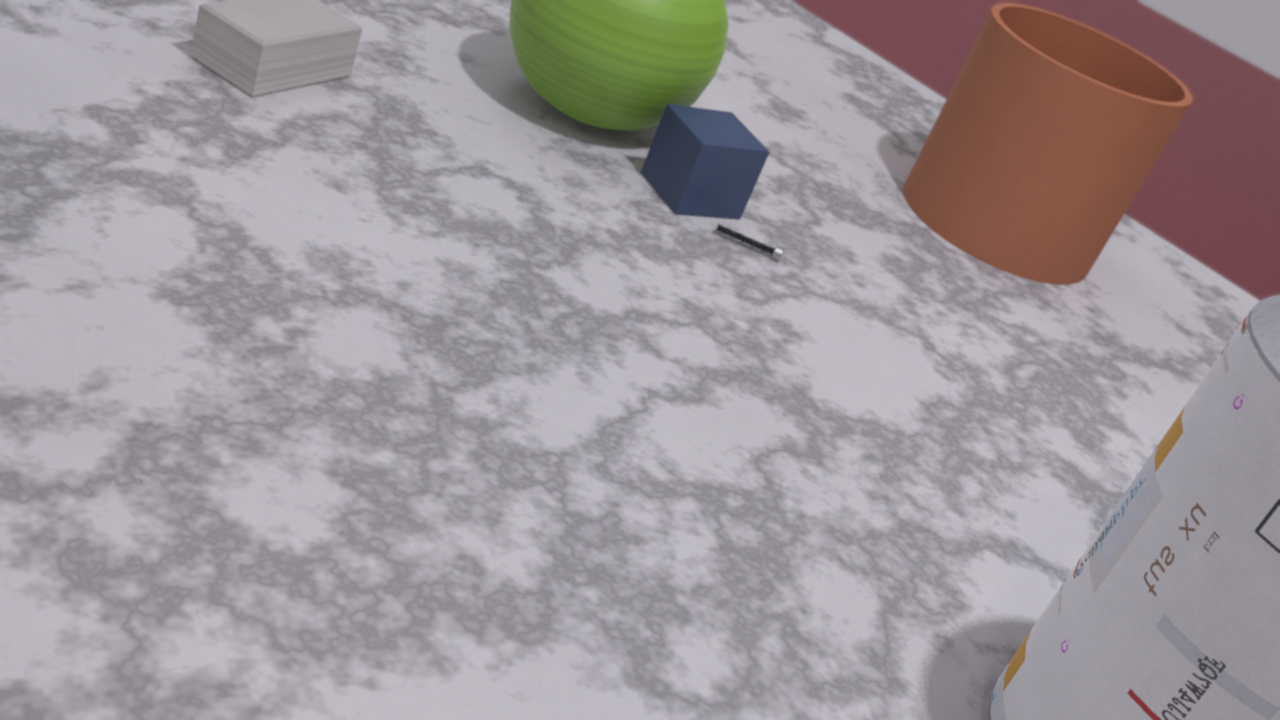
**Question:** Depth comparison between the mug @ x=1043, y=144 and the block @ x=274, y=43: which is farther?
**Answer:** the mug

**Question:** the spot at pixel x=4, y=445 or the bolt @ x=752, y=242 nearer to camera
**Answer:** the spot at pixel x=4, y=445

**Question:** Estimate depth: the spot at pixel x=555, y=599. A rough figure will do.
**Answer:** 0.29 metres

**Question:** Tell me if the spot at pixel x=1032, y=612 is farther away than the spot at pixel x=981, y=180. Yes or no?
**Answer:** no

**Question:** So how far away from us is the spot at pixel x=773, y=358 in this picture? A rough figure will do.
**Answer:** 0.40 metres

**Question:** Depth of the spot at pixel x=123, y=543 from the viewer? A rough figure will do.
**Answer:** 0.26 metres

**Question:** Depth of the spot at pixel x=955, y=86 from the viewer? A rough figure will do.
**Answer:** 0.52 metres

